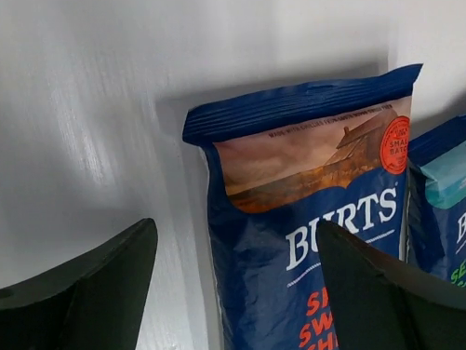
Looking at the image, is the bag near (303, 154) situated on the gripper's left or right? right
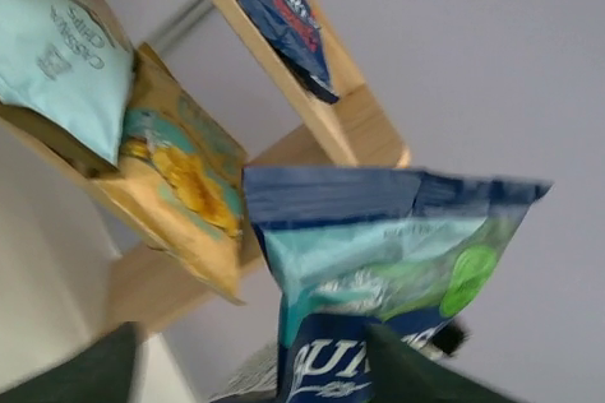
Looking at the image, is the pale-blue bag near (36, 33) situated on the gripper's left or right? left
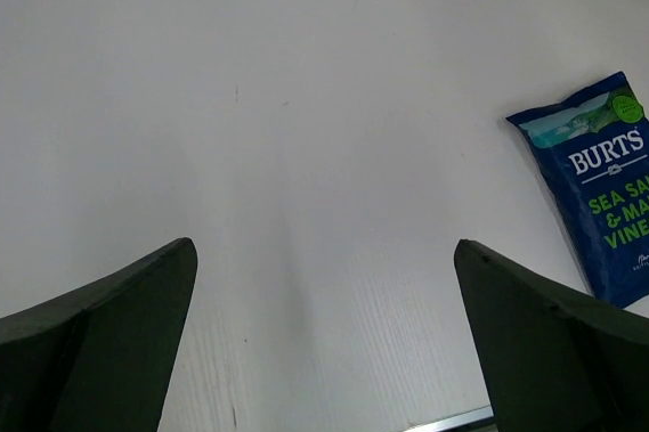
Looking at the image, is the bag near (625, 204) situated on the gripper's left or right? right
